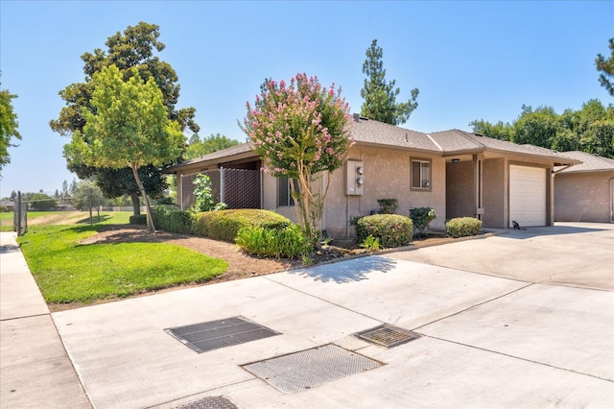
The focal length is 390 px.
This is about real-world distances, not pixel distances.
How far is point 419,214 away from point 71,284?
945 centimetres

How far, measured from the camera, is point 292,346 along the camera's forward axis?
4457 millimetres

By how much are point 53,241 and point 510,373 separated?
15162 mm

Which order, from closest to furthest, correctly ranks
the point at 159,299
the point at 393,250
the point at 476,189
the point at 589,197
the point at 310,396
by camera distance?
the point at 310,396 < the point at 159,299 < the point at 393,250 < the point at 476,189 < the point at 589,197

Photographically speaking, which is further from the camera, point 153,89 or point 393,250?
point 153,89

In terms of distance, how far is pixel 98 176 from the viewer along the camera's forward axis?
20281 mm

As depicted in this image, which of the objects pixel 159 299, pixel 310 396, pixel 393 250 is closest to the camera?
pixel 310 396

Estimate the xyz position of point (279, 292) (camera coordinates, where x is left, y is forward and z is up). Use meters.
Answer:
(0.47, 6.68, -1.51)

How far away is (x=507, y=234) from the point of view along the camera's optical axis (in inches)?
504

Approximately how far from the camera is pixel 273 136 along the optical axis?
8.69 meters

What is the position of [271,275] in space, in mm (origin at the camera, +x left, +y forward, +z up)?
(707, 7824, -1423)

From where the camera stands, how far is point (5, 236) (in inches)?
704

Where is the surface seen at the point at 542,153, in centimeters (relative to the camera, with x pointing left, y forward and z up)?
(-1015, 1670, 221)

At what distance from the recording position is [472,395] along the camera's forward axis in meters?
3.13

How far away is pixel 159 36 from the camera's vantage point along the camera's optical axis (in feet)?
75.1

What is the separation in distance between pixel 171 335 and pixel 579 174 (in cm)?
2166

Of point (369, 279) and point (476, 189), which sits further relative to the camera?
point (476, 189)

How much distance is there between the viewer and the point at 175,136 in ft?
47.8

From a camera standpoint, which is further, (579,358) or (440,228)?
(440,228)

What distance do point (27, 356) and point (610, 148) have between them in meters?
33.6

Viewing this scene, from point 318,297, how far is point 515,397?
11.9 feet

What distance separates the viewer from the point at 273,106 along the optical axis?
9109mm

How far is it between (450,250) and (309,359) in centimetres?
689
